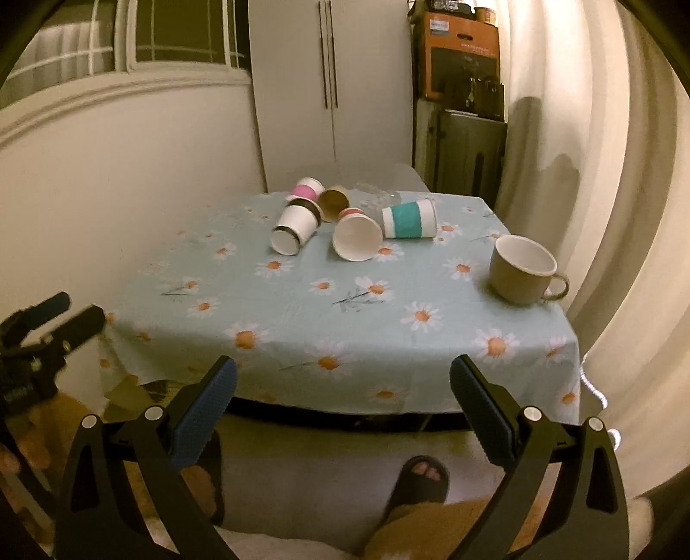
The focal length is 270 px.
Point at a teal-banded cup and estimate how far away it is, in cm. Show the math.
Pixel: (413, 220)
Edges: (408, 202), (411, 238)
Size in pixels = √((411 − 408)² + (238 − 202)²) = 36 px
Actual size ≈ 6.2 cm
Distance from the camera = focal length × actual size / size in pixels = 270 × 6.2 / 36 = 46.5 cm
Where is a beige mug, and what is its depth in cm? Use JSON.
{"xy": [525, 277], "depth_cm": 27.7}
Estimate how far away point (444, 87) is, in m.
0.987
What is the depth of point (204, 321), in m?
0.330
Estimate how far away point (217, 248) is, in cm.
48.2
